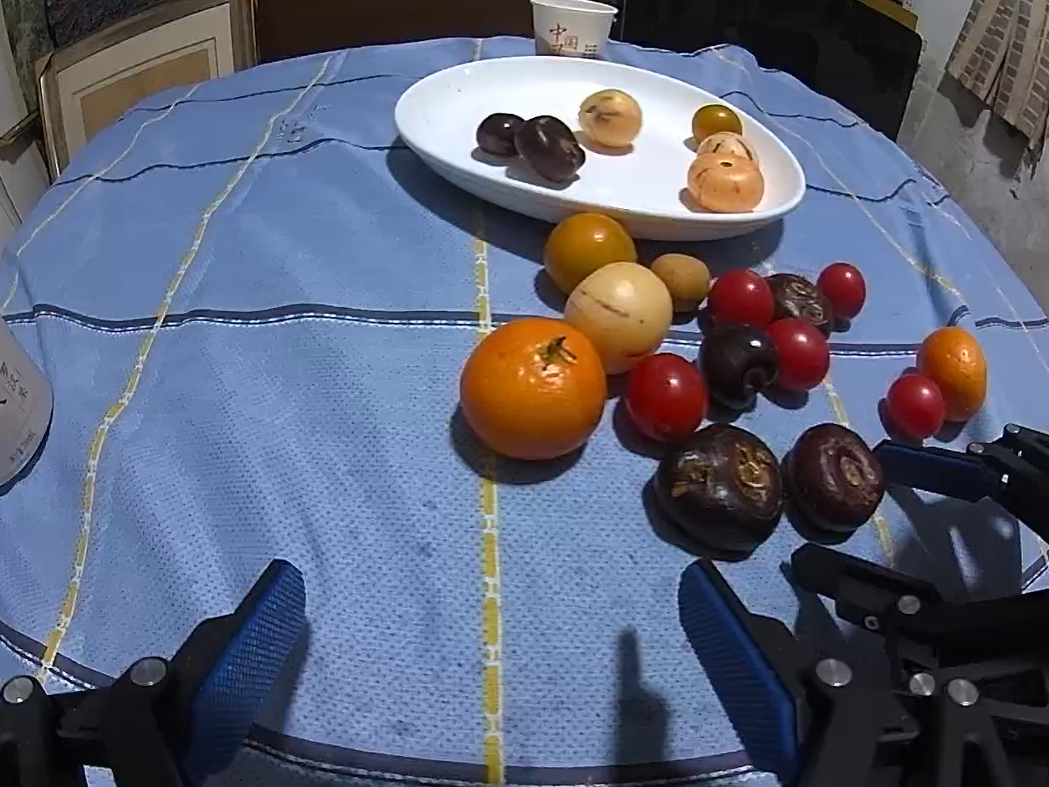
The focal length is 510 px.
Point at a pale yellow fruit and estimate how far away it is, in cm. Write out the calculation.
Location: (621, 307)
Edge pixels: (593, 273), (653, 351)
Size in the image = sqrt((653 - 593)^2 + (351 - 273)^2) = 98 px
Physical size: about 3.3 cm
Depth = focal length * physical size / size in the image = 510 * 3.3 / 98 = 17.2 cm
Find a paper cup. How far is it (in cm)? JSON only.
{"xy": [570, 28], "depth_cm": 31.2}
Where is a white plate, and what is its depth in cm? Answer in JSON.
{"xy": [639, 186], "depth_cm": 26.4}
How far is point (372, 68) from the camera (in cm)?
39.7
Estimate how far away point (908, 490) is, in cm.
16.8
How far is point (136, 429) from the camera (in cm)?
17.0
